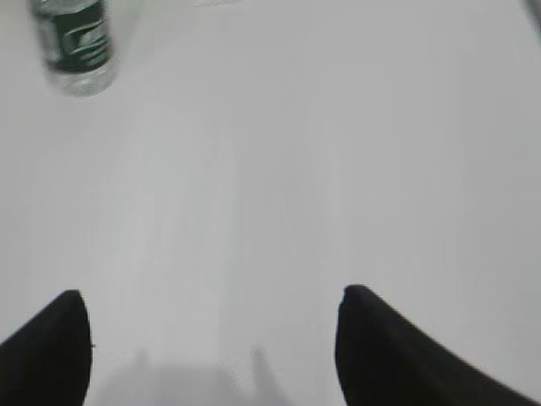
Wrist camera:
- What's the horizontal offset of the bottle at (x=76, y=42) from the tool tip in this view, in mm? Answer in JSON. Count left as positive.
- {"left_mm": 102}
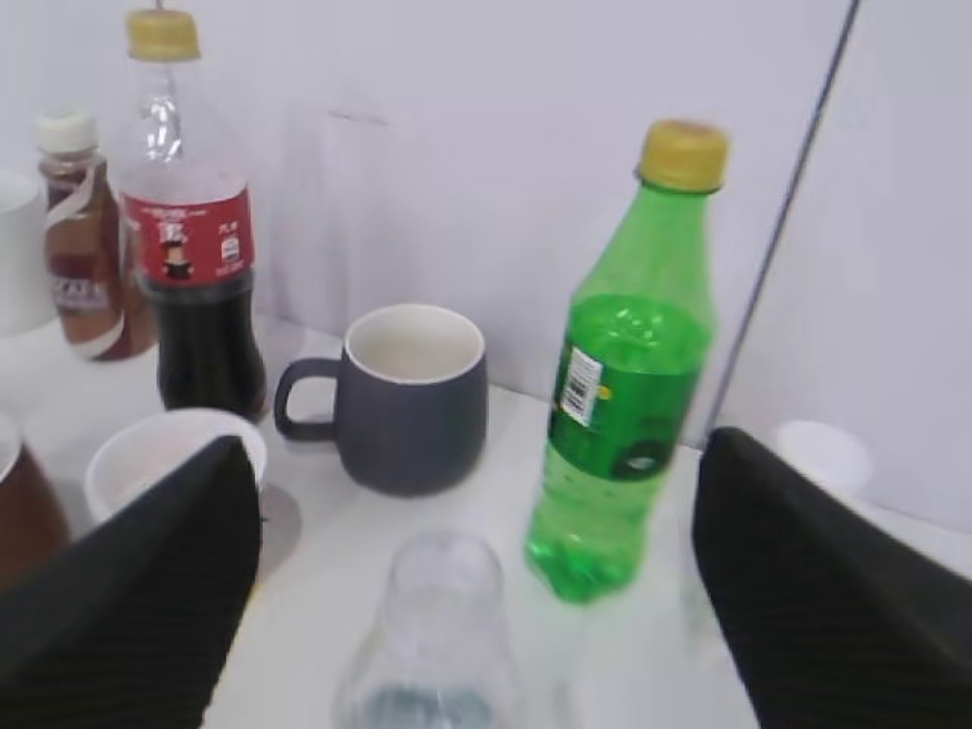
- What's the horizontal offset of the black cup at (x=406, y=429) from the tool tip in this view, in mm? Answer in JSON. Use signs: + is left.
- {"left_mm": 36}
